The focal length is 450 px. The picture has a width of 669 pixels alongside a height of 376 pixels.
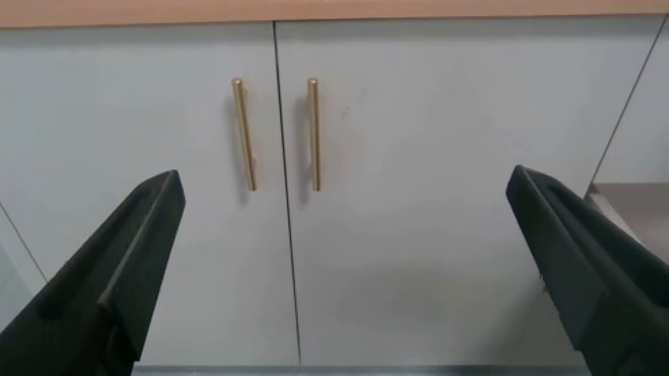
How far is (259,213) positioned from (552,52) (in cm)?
40.8

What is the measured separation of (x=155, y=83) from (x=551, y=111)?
1.512 ft

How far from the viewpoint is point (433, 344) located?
0.828 metres

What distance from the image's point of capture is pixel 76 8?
441 millimetres

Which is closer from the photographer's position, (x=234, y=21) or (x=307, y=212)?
(x=234, y=21)

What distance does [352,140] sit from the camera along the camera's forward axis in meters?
0.552

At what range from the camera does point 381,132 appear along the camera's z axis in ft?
1.795

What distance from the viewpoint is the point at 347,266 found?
27.21 inches

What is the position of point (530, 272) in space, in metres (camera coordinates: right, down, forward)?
(0.305, 0.132, 0.706)

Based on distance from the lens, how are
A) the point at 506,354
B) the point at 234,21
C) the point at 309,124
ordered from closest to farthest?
the point at 234,21 → the point at 309,124 → the point at 506,354

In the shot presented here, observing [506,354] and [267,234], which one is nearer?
[267,234]

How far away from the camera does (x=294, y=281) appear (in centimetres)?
71.2

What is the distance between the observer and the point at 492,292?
0.738 meters

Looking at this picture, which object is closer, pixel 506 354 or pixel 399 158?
pixel 399 158

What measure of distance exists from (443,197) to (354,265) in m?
0.178

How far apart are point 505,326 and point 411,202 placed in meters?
0.350

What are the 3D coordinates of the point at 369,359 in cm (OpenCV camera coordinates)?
(6.5, 33.1, 85.3)

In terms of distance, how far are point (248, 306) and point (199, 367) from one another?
0.330m

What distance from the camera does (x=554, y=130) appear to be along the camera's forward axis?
0.556 meters

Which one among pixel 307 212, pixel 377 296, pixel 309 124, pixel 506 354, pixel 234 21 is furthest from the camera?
pixel 506 354

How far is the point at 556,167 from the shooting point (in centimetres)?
58.7

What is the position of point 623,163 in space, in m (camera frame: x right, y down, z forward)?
(0.371, -0.031, 0.589)

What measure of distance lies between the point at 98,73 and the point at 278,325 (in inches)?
19.74
